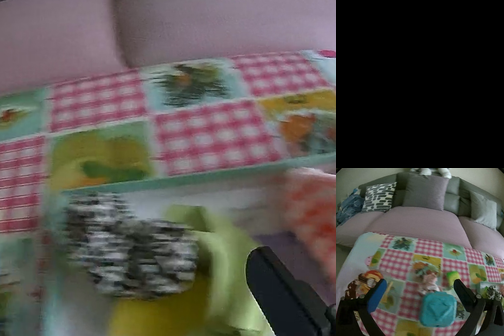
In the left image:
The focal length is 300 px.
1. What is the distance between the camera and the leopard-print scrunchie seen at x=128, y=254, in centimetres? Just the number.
18.7
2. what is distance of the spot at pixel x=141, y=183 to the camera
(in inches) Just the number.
9.7
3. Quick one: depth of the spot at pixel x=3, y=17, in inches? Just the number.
22.0
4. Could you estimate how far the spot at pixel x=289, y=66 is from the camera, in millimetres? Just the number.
373
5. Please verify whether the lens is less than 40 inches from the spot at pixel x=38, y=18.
Yes.
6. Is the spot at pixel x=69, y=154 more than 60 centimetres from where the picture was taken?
No.
